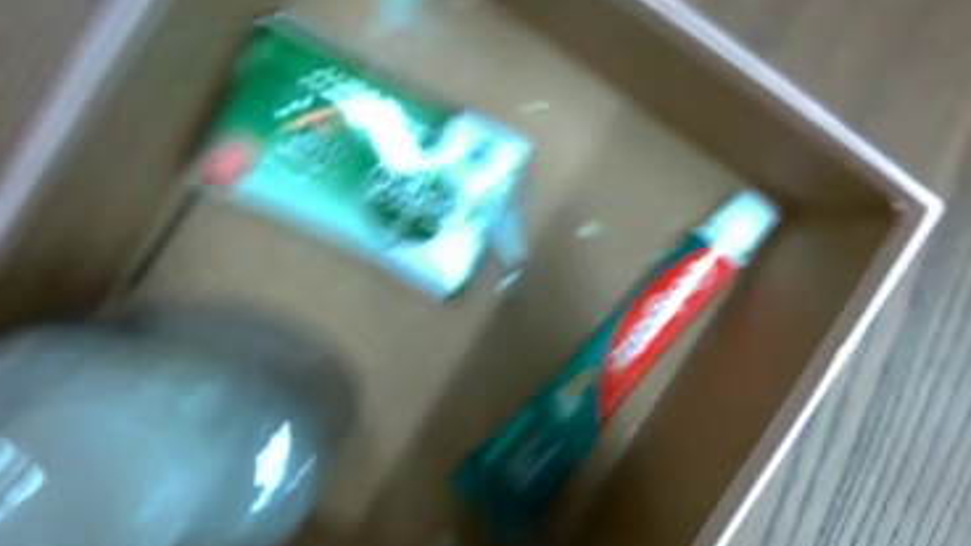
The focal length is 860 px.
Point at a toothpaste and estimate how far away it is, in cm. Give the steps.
Pixel: (518, 468)
Edges: (481, 517), (739, 193)
Size in the image = sqrt((739 - 481)^2 + (517 - 193)^2) = 414 px
Real size ≈ 15.0 cm
Depth = focal length * real size / size in the image = 860 * 15.0 / 414 = 31.2 cm
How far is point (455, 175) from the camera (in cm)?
26.8
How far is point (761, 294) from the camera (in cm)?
29.1
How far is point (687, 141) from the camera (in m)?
0.306
